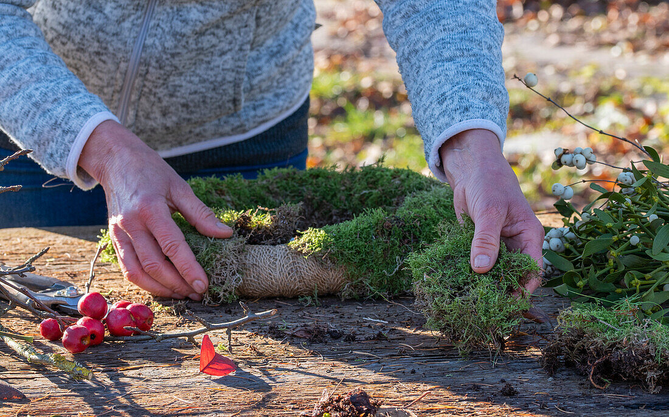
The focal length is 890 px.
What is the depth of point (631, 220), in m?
0.772
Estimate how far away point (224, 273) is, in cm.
80.9
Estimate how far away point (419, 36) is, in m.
0.823
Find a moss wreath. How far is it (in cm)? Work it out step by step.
Pixel: (315, 231)
Edge pixels: (104, 255), (454, 215)
Apparent size = √((454 − 104)² + (255 − 215)²) = 352 px
Real size ≈ 33.0 cm
Distance from the camera = focal length × real size / apparent size = 890 × 33.0 / 352 = 83.4 cm
